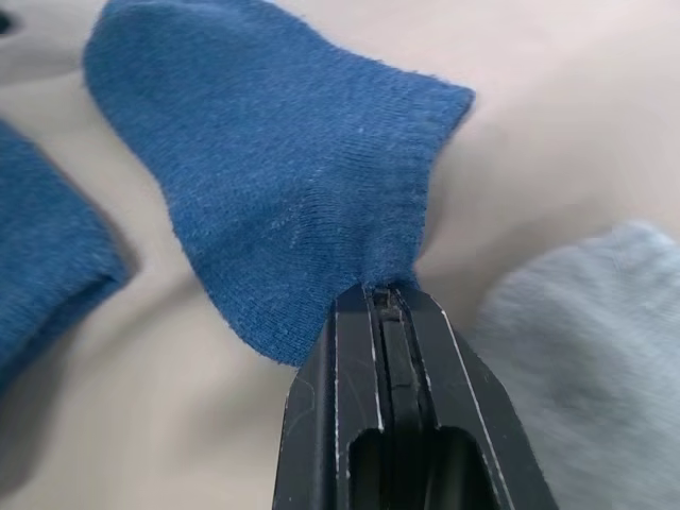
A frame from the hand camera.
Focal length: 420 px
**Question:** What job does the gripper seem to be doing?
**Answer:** Picking up a sock

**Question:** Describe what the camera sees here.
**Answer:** A dark gripper reaches up from the bottom of the view and meets the edge of a blue knitted piece of fabric that looks like a sock. More soft fabric items lie at the left and right edges. Everything rests on a plain, pale surface.

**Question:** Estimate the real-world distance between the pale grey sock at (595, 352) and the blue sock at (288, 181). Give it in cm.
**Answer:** 8.2 centimetres

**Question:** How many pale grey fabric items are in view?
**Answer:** There is one pale grey fabric item.

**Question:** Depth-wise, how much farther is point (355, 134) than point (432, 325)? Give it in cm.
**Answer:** 3.9 centimetres

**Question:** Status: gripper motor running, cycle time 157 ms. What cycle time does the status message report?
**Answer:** The reported cycle time is 157 ms.

